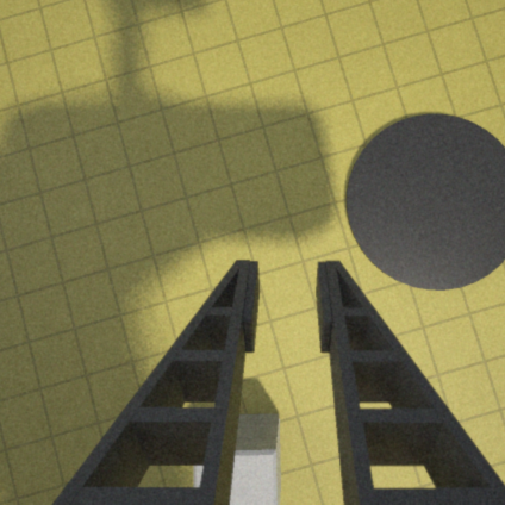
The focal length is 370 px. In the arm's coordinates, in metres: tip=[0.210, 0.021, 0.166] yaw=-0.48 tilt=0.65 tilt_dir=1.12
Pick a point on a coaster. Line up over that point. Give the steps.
Coaster: pixel (436, 201)
Going straight down, the gripper lands at: (292, 258)
Offset right in the image ≈ 0.074 m
Offset up in the image ≈ 0.031 m
Image right, in the arm's axes = (cos(yaw), sin(yaw)) = (cos(-0.48), sin(-0.48)) = (0.887, -0.462)
Image up, in the arm's axes = (-sin(yaw), cos(yaw)) = (0.462, 0.887)
Move = offset right × image right + offset up × image up = 0.074 × (0.887, -0.462) + 0.031 × (0.462, 0.887) = (0.080, -0.007) m
New position = tip + move = (0.210, 0.021) + (0.080, -0.007) = (0.290, 0.014) m
Length of the move = √(0.080² + (-0.007)²) = 0.080 m
Lined up before moving (within 0.02 m)? 0.080 ≥ 0.02, so no
